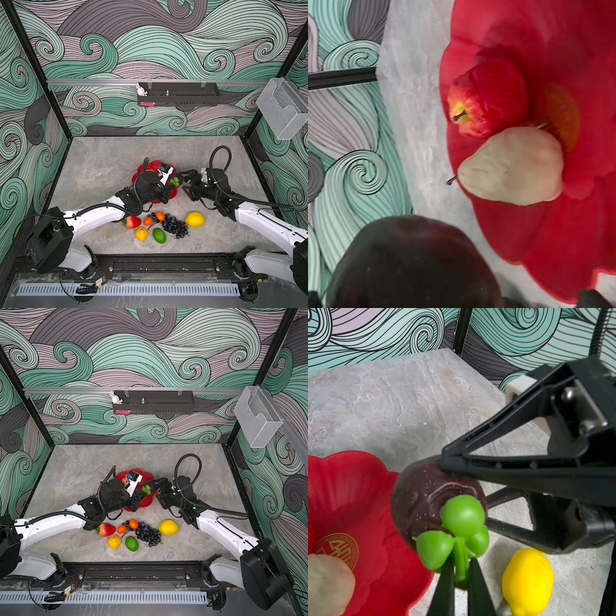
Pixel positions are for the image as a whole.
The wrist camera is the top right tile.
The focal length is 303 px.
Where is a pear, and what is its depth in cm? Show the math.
Pixel: (514, 168)
Endpoints: (459, 166), (563, 166)
Apparent size = 563 - 459 = 104 px
Physical size ≈ 8.7 cm
Depth = focal length * physical size / apparent size = 303 * 8.7 / 104 = 25.3 cm
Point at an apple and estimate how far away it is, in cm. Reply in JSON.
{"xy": [489, 95], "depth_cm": 25.8}
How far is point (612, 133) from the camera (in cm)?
21.9
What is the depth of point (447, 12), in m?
0.412
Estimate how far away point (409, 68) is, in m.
0.586
